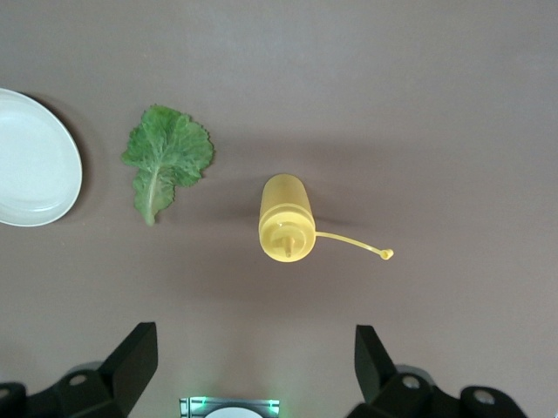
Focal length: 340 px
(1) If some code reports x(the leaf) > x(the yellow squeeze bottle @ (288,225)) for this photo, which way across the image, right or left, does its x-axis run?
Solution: left
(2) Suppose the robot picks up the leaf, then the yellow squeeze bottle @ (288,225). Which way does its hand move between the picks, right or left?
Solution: right
